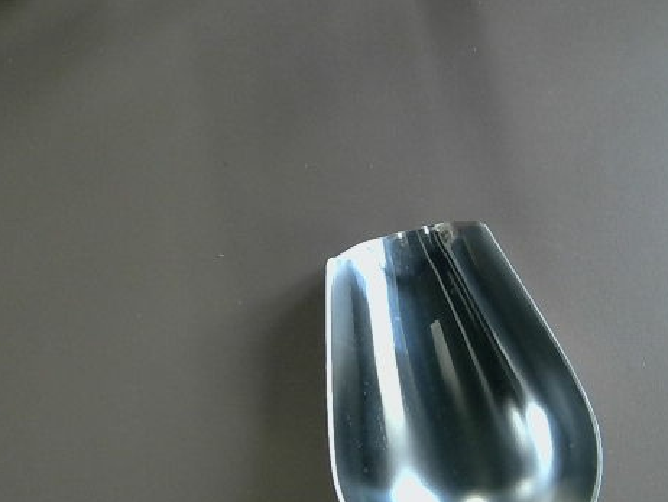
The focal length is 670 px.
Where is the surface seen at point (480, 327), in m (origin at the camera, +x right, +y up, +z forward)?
(0.058, -0.030, 0.260)

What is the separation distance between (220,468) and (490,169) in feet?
0.583

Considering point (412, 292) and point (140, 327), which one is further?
point (140, 327)

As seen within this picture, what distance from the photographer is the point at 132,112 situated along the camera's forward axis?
1.089 ft

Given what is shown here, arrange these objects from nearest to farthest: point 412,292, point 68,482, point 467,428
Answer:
1. point 467,428
2. point 412,292
3. point 68,482

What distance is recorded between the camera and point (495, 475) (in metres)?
0.245

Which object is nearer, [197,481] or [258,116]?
[197,481]

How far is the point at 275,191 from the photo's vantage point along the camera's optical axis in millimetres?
313

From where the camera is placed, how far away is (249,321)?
30.1 cm

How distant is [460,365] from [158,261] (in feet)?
0.481

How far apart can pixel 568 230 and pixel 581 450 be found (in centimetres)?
9.9

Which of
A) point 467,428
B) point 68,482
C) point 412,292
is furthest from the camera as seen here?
point 68,482

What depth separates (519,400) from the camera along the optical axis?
25.0 cm

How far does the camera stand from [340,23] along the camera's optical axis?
328mm

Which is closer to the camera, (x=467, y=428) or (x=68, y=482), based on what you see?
(x=467, y=428)

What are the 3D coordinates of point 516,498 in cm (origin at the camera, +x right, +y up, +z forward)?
(6.7, -9.1, 24.0)

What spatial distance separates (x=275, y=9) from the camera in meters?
0.334

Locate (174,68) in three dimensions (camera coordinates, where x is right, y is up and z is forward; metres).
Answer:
(-0.078, 0.089, 0.334)

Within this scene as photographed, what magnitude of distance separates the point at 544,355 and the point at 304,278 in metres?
0.110

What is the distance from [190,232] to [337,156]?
0.252 feet

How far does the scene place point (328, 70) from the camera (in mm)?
323

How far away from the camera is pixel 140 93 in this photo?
1.095ft

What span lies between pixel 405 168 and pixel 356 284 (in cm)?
6.3
